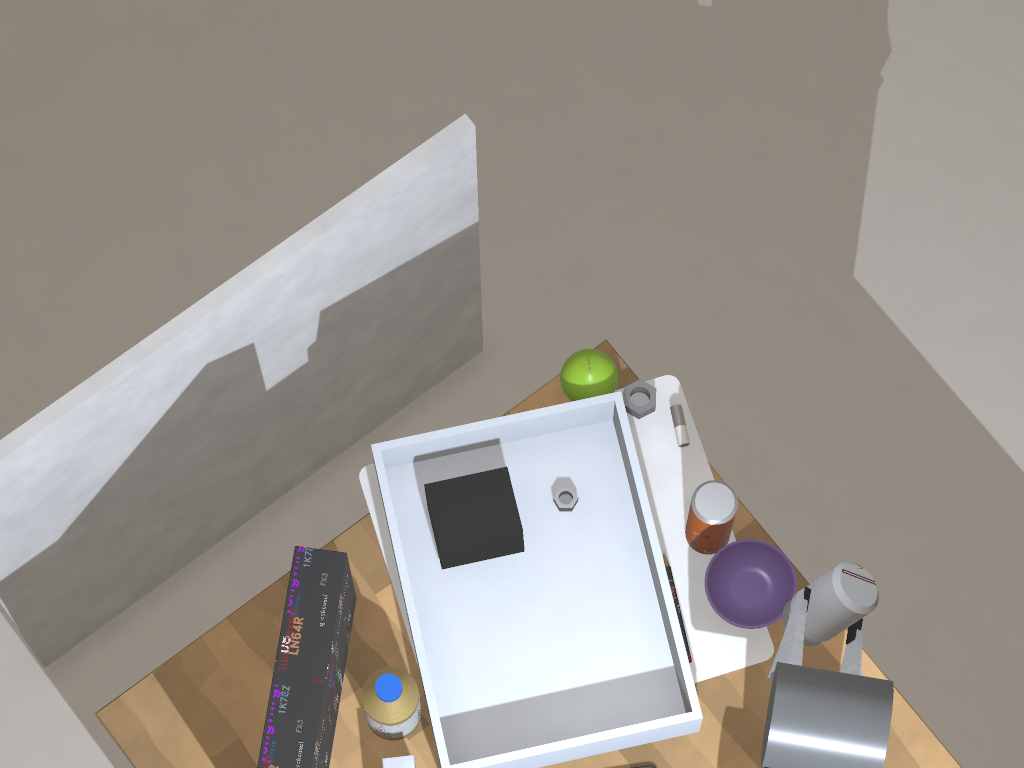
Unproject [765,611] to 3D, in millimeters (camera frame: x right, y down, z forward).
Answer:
(296, 266, 3283)

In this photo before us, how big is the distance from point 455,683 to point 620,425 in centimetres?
35.7

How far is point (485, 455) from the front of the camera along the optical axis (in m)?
3.350

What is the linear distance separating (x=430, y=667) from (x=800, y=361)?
103.7cm

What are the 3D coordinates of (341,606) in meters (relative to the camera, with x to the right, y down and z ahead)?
(-0.190, 0.248, 3.127)

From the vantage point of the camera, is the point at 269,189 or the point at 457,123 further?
the point at 269,189

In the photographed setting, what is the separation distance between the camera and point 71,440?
10.850 ft

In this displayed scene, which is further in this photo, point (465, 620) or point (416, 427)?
point (416, 427)

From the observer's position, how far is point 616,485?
3.337 m

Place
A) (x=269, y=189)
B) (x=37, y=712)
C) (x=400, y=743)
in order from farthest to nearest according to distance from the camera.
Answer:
(x=269, y=189), (x=37, y=712), (x=400, y=743)

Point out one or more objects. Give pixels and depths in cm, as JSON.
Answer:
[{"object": "battery", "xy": [679, 425], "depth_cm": 335.0}, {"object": "bowl", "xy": [750, 583], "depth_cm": 329.7}]

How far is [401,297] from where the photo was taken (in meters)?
3.670

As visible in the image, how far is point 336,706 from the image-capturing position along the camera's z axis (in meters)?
3.222

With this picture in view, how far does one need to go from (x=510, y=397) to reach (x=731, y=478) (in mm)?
340

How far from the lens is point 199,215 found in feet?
13.669

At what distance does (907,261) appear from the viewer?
163.00 inches

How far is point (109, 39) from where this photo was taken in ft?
13.979

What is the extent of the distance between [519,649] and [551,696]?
0.067m
